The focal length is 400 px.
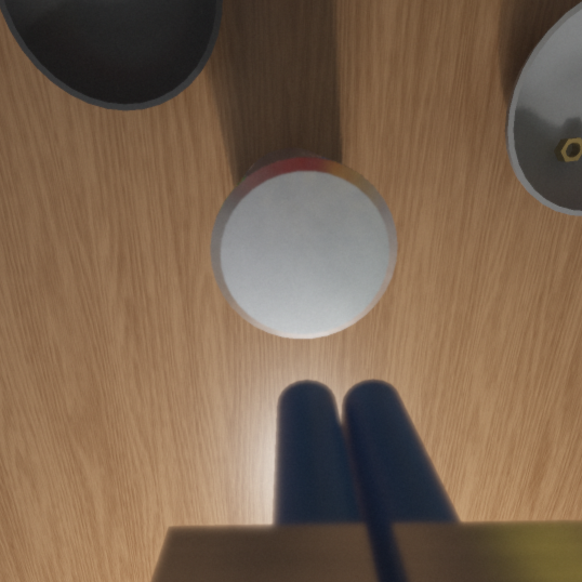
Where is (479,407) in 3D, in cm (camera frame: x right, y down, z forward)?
(14.8, 9.2, 31.4)

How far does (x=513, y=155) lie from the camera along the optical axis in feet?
0.711

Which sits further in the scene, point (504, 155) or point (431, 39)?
point (504, 155)

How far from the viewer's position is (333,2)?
0.214 metres

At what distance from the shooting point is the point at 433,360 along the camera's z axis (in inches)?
11.68

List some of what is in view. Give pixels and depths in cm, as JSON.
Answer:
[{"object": "bowl", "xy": [116, 39], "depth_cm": 21.3}, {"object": "can", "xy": [303, 246], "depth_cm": 13.6}, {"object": "nut", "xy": [573, 154], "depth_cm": 23.9}]

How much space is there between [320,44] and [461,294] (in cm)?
18.2

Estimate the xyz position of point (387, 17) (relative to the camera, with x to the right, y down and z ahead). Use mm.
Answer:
(53, -149, 217)

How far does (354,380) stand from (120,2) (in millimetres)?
271

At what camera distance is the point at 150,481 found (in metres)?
0.328

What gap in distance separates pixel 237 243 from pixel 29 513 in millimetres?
345

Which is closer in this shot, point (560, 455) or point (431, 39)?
point (431, 39)

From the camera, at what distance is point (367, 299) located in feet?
0.471

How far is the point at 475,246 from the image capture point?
266 millimetres

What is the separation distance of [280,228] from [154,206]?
0.145 m

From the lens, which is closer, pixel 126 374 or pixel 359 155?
pixel 359 155

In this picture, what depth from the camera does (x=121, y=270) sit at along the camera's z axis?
0.862 ft

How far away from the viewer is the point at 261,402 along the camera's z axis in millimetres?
304
